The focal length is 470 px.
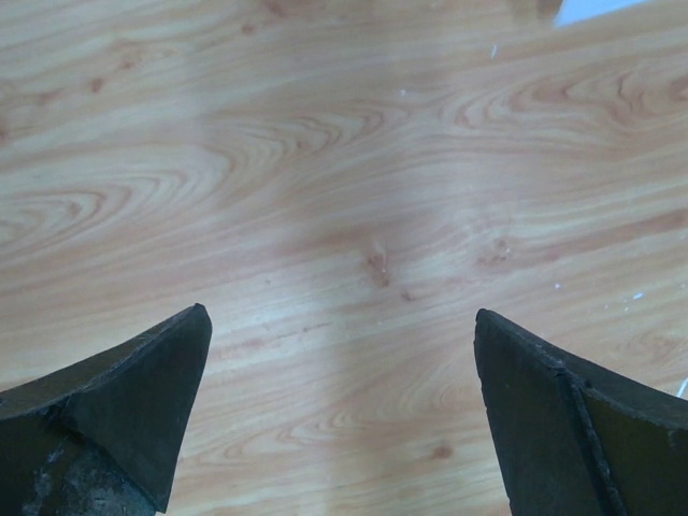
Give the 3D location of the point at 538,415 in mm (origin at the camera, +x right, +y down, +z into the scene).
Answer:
(42, 34, 100)

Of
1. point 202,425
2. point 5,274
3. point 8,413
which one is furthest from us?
point 202,425

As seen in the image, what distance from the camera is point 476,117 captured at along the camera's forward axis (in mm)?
310

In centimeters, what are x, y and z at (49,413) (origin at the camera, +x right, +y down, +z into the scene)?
(-4.3, 2.3, 6.8)

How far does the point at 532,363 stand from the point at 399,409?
0.277 meters

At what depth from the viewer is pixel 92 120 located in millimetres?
282

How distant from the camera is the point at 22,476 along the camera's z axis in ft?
0.202

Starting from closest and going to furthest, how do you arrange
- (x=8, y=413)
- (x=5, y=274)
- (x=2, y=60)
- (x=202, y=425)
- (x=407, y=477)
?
(x=8, y=413)
(x=2, y=60)
(x=5, y=274)
(x=202, y=425)
(x=407, y=477)

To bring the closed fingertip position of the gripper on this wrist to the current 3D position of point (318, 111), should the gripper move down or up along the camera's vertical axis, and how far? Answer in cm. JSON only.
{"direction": "up", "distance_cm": 11.2}

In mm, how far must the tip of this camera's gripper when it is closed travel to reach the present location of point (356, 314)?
190

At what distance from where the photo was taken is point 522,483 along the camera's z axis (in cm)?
10.8

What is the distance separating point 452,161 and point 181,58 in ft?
0.601

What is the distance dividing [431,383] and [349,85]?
226mm

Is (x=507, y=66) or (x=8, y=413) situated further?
(x=507, y=66)

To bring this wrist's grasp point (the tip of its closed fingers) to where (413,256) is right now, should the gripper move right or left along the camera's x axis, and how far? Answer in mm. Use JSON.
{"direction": "right", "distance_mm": 51}

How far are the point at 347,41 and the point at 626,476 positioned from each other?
0.278m

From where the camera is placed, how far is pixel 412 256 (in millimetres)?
330

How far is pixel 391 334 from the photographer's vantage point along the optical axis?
34.5 cm

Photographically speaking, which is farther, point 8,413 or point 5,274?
point 5,274

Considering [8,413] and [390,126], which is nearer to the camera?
[8,413]

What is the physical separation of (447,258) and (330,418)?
0.152 m

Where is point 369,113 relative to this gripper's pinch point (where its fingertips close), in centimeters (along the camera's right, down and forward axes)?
(1.8, -11.2, 15.2)

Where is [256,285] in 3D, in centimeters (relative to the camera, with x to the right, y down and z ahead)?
(-6.1, 1.9, 32.2)

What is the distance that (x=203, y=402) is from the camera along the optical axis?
0.341 metres

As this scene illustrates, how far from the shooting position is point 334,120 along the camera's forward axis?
29.9cm

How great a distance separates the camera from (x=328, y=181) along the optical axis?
1.014ft

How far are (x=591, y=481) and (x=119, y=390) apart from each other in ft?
0.286
